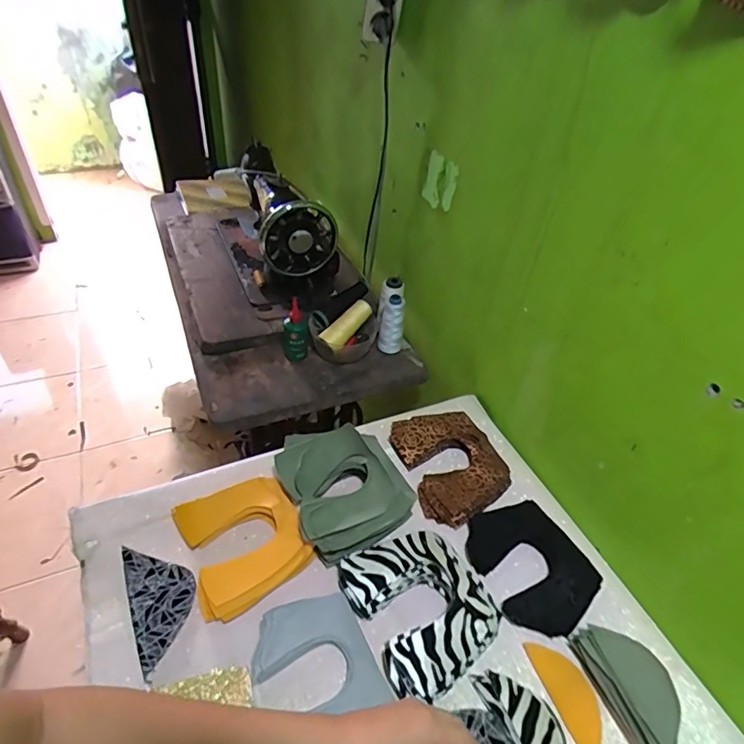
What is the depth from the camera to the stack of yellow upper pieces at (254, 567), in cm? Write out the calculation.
Edge pixels: (197, 596), (315, 553)
Physical span across the view ~ 15.5 cm
Apparent span = sqrt((315 - 197)**2 + (596 - 553)**2) = 126 px
Focal length ~ 490 px
Distance from the camera = focal length * physical span / apparent span = 490 * 15.5 / 126 = 60.3 cm
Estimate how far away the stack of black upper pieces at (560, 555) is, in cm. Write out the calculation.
Edge pixels: (477, 514), (576, 625)
Physical span across the view ~ 18.7 cm
Apparent span = sqrt((576 - 477)**2 + (625 - 514)**2) = 149 px
Distance from the camera = focal length * physical span / apparent span = 490 * 18.7 / 149 = 61.5 cm
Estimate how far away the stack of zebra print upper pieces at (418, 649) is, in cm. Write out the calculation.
Edge pixels: (372, 545), (448, 690)
Physical span across the view ~ 18.6 cm
Apparent span = sqrt((448 - 372)**2 + (690 - 545)**2) = 164 px
Distance from the camera = focal length * physical span / apparent span = 490 * 18.6 / 164 = 55.6 cm
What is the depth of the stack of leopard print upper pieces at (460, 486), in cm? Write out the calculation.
Edge pixels: (414, 416), (465, 523)
Physical span across the view ~ 17.5 cm
Apparent span = sqrt((465 - 414)**2 + (523 - 416)**2) = 119 px
Distance from the camera = focal length * physical span / apparent span = 490 * 17.5 / 119 = 72.1 cm
